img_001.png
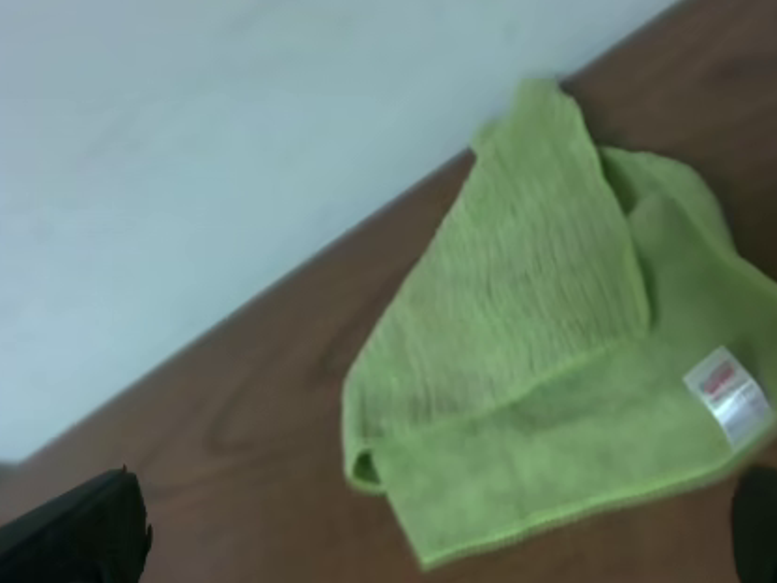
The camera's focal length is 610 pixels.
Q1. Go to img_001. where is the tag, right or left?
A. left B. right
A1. B

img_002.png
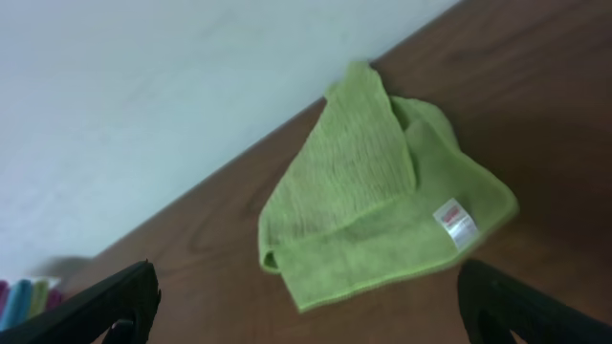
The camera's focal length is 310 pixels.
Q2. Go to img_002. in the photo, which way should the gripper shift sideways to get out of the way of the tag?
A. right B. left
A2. B

